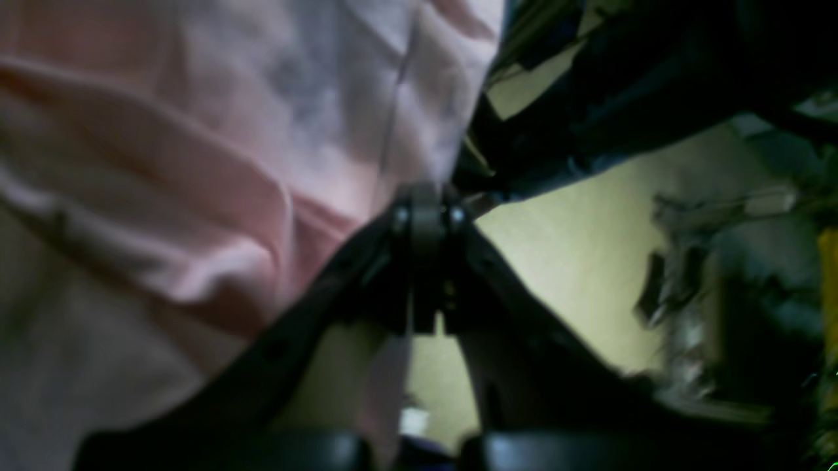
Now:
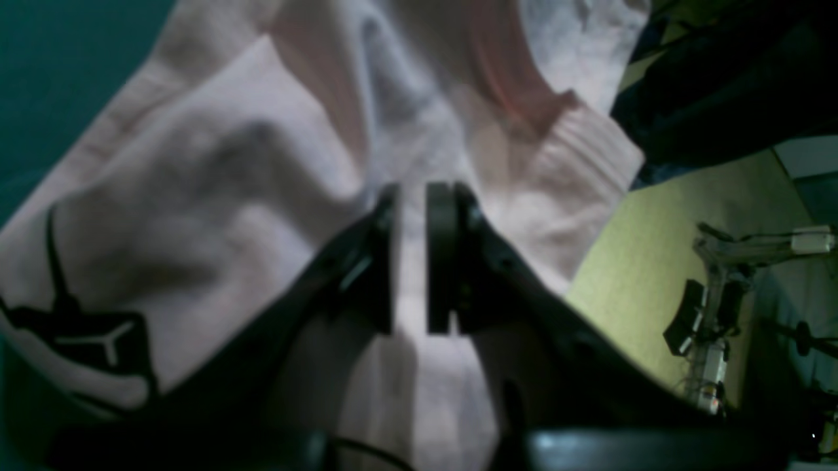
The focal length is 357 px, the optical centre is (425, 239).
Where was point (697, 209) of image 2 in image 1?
[651, 182]
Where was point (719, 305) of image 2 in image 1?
[684, 272]
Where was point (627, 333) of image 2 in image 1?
[597, 317]
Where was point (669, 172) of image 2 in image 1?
[608, 161]
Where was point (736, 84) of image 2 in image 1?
[658, 68]
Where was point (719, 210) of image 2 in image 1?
[672, 179]
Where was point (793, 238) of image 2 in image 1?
[747, 201]
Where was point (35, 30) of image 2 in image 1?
out of view
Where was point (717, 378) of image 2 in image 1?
[690, 346]
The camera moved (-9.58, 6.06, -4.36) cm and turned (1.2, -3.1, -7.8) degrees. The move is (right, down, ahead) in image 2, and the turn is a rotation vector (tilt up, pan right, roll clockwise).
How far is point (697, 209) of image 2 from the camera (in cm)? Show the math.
In image 1: (651, 182)
Lens distortion: small
Corrected for the turn = (651, 182) rotated by (-1.2, 3.1, 7.8) degrees = (684, 221)
Shift in x = 684 - 697 = -13 px
Pixels from centre = 684 - 425 = 259 px
Depth = (focal length * move right - pixels from centre * move ahead) / shift = (357 * (-9.58) - 259 * (-4.36)) / (-13) = (-3420.06 - (-1129.24)) / (-13) = -2290.82 / (-13) = 176.2 cm
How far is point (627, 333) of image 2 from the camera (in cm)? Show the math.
In image 1: (597, 317)
Lens distortion: small
Corrected for the turn = (597, 317) rotated by (-1.2, 3.1, 7.8) degrees = (609, 352)
Shift in y = 352 - 333 = 19 px
Pixels from centre = 352 - 239 = 113 px
Depth = (focal length * move down - pixels from centre * move ahead) / shift = (357 * 6.06 - 113 * (-4.36)) / 19 = (2163.42 - (-492.68)) / 19 = 2656.1 / 19 = 139.8 cm
